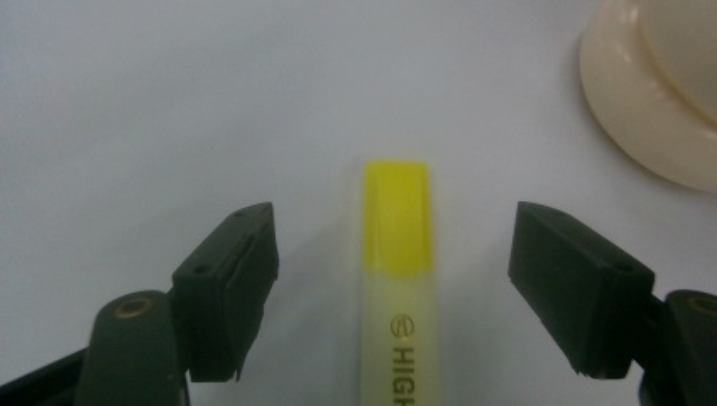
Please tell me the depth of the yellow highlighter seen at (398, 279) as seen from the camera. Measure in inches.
approximately 4.8 in

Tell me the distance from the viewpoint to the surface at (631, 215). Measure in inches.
approximately 5.8 in

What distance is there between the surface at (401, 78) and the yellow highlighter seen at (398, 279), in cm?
approximately 8.8 cm

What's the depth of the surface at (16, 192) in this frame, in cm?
approximately 13.3 cm

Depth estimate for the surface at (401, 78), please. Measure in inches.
approximately 6.3 in

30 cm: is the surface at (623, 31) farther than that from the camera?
no

